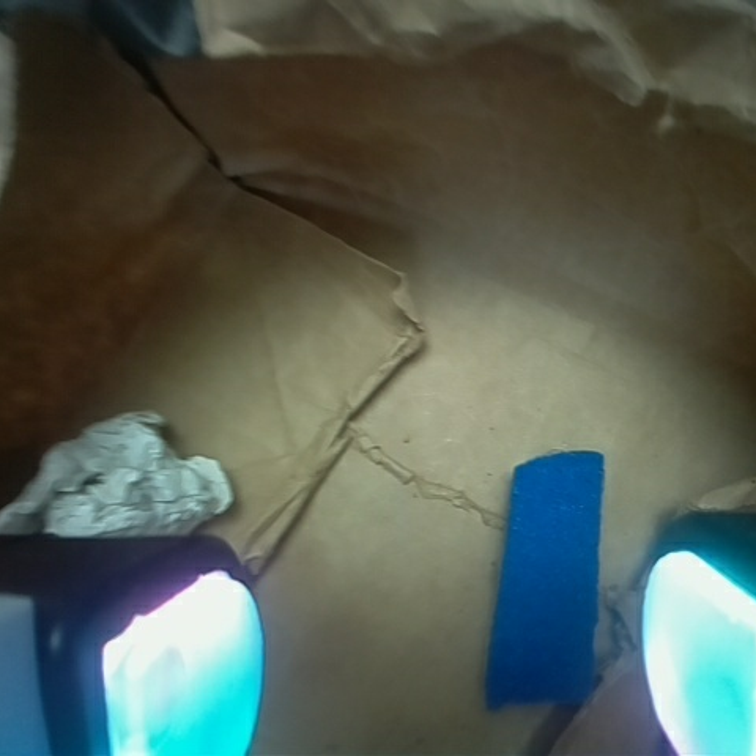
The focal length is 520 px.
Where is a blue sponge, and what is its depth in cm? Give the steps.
Position in the image: (547, 602)
Endpoints: (538, 703), (555, 455)
Size in pixels = sqrt((555 - 538)^2 + (703 - 455)^2) = 249 px
True size ≈ 6.9 cm
Depth = focal length * true size / size in pixels = 520 * 6.9 / 249 = 14.4 cm
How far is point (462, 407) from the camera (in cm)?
17.2
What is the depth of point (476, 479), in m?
0.167
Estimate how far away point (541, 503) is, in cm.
14.7
